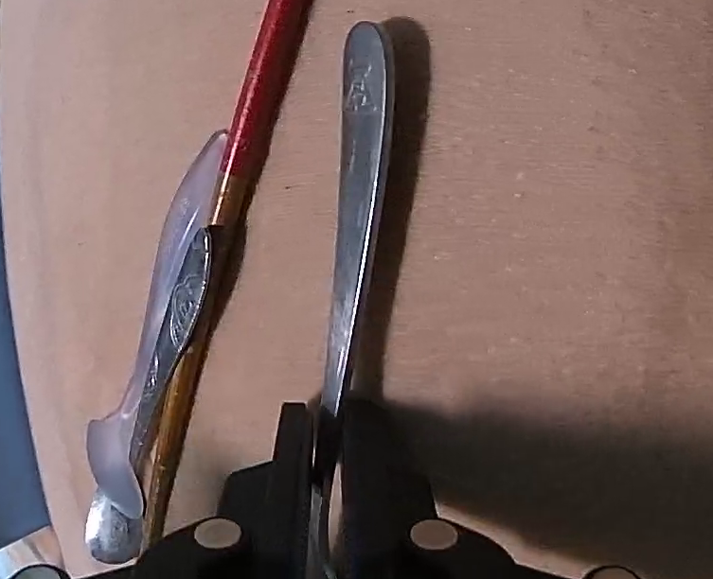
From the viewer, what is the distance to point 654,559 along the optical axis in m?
0.084

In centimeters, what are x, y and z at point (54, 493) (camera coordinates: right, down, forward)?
(-15.9, 11.0, 26.7)

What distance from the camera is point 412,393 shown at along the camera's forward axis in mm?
111

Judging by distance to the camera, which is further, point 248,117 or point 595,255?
point 248,117

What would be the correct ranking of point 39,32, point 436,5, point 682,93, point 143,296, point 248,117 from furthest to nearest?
1. point 39,32
2. point 143,296
3. point 248,117
4. point 436,5
5. point 682,93

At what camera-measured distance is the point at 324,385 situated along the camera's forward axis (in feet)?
0.394

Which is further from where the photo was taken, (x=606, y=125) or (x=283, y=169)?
(x=283, y=169)

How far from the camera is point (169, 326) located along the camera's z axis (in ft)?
0.487

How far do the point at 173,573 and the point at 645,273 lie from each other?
0.080 m

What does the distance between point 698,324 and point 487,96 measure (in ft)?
0.165

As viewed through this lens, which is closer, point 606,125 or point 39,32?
point 606,125

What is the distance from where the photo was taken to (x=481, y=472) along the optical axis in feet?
0.341

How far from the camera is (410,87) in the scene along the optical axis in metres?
0.101

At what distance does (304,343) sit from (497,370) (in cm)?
4.5

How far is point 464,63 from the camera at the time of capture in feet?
0.308

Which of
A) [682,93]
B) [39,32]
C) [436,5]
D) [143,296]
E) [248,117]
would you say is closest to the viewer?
[682,93]

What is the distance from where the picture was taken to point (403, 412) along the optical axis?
113 millimetres

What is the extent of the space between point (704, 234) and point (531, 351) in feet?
0.114

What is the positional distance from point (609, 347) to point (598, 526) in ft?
0.106

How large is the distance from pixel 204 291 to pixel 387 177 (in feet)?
0.188

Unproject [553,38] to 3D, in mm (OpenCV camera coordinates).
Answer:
(32, -40, 83)

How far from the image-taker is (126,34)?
6.22 inches

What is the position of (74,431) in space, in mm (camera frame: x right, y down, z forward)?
(-121, 63, 227)
